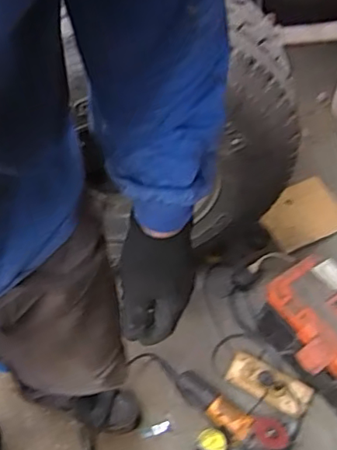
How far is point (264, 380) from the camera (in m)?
1.307
